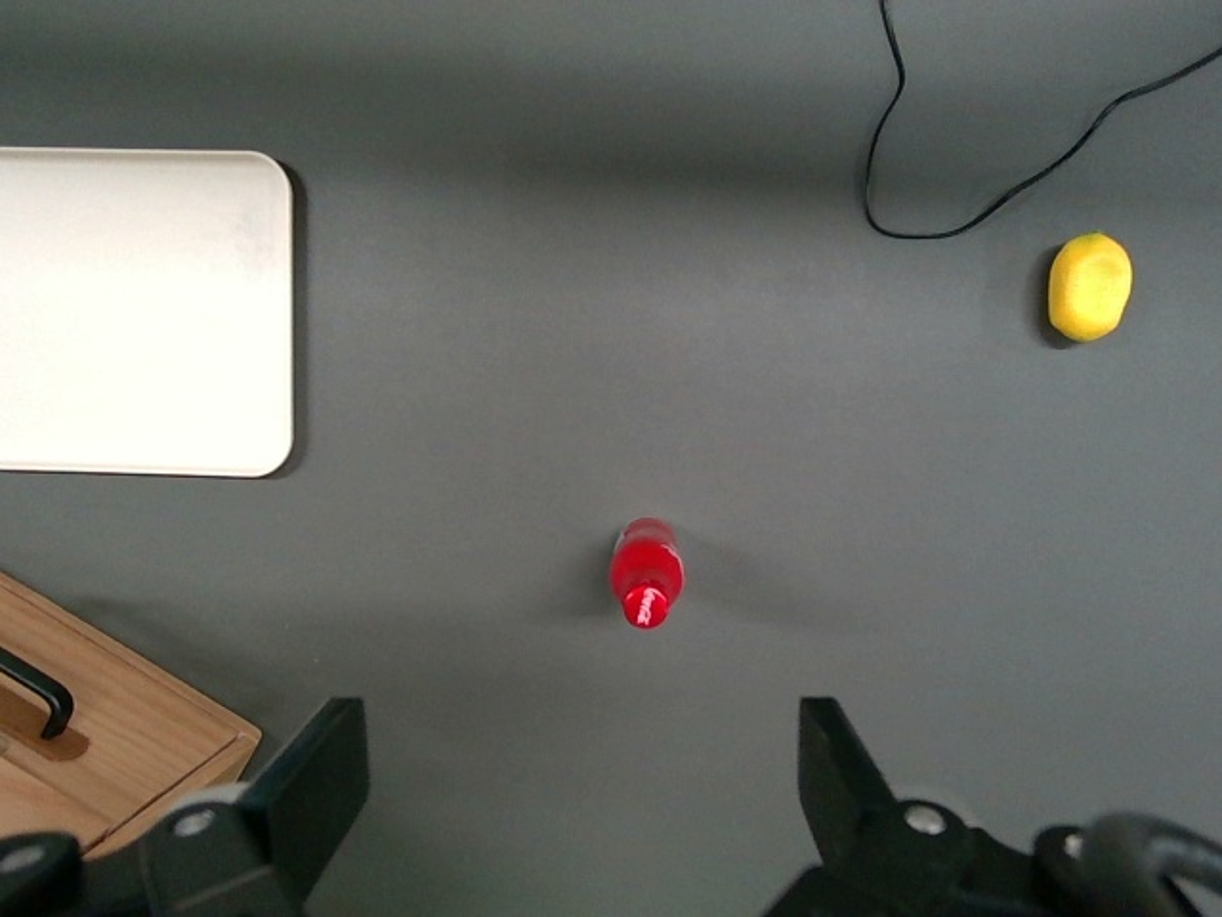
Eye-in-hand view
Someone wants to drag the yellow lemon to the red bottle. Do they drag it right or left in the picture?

left

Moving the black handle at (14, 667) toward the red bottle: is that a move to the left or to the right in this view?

right

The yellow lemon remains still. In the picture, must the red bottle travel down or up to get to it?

up

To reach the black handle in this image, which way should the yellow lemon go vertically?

down

